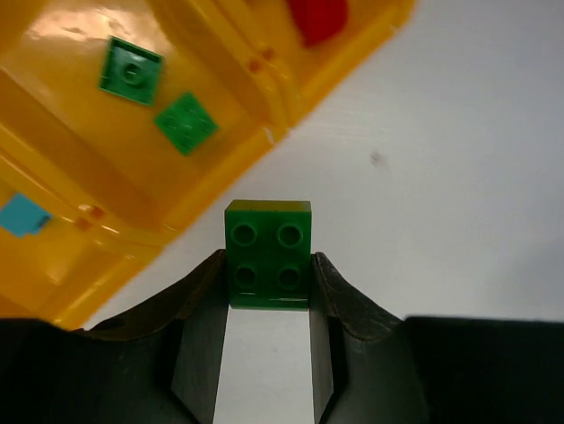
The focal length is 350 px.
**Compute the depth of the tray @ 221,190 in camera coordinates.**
about 9.5 in

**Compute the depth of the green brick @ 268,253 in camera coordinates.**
about 5.1 in

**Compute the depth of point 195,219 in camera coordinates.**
about 9.6 in

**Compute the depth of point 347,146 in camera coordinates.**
about 12.0 in

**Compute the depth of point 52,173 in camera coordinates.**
about 6.6 in

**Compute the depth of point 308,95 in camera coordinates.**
about 9.1 in

